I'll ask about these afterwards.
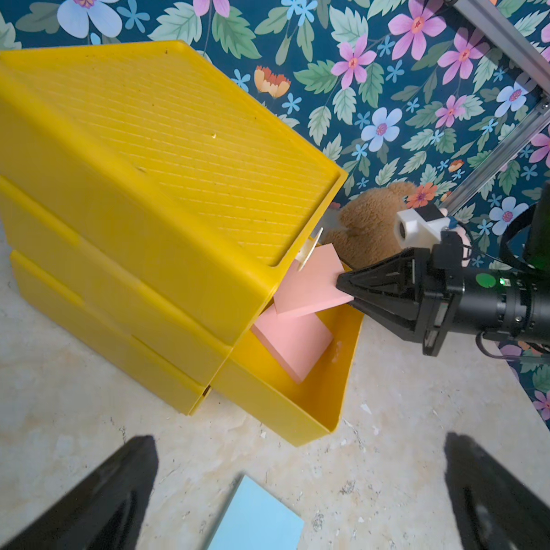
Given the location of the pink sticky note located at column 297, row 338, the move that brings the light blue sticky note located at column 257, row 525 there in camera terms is 0.04 m to the right, 0.16 m up and 0.04 m forward.
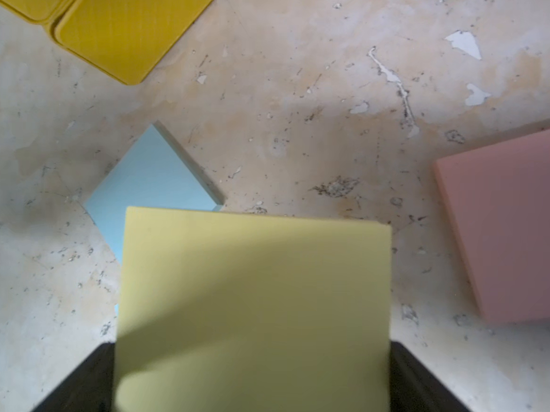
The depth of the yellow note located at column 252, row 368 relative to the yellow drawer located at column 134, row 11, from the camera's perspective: closer.
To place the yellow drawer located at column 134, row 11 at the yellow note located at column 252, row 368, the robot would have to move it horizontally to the right in the image.
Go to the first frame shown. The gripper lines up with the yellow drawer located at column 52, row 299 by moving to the left.
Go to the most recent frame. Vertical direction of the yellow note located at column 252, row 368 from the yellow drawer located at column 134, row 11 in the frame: down
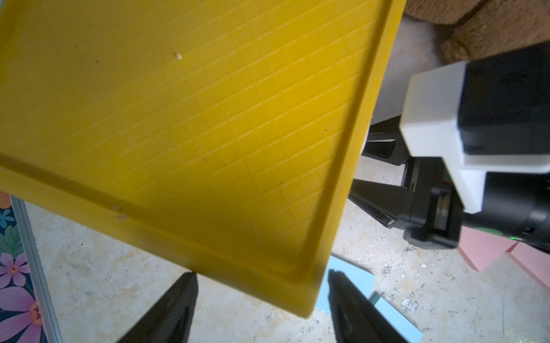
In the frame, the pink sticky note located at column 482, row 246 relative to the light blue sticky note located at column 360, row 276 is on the right.
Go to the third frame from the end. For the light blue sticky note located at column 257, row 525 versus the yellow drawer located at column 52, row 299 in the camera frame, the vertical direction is down.
